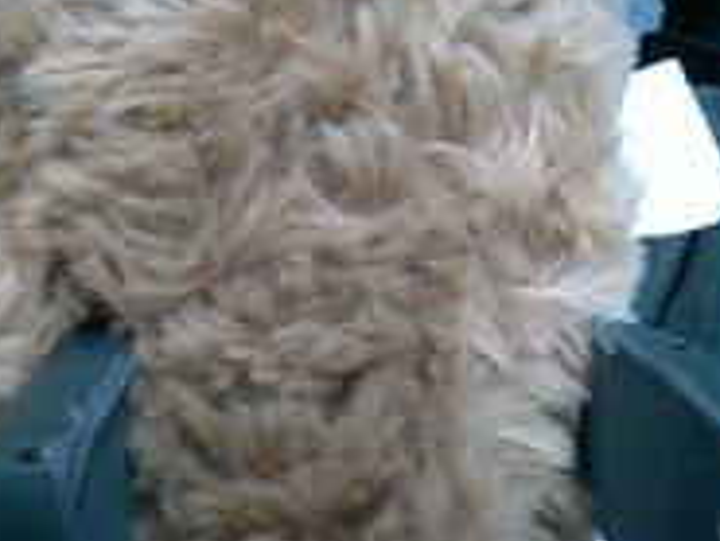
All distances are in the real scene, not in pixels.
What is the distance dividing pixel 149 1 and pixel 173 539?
59 millimetres

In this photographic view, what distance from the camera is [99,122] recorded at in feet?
0.298

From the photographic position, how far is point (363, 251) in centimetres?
9.3

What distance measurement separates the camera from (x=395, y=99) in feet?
0.312

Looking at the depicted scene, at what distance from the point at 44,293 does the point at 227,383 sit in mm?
23

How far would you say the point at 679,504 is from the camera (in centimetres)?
8.2

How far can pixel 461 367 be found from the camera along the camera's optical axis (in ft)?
0.311

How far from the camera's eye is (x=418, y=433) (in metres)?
0.093

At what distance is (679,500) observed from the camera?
3.25 inches

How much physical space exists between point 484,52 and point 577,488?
0.168ft

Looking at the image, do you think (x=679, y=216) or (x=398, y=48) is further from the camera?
(x=679, y=216)

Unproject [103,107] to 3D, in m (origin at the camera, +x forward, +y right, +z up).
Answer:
(0.091, -0.028, 0.018)

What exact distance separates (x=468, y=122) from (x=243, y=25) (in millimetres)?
27

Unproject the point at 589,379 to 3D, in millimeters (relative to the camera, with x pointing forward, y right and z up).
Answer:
(100, 26, -13)

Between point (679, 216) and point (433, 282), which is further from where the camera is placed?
point (679, 216)

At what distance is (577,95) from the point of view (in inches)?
3.98

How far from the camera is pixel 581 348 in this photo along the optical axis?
3.91 inches

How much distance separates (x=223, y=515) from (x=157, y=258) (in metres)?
0.029

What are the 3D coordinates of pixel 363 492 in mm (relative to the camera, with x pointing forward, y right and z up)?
(92, 0, -24)
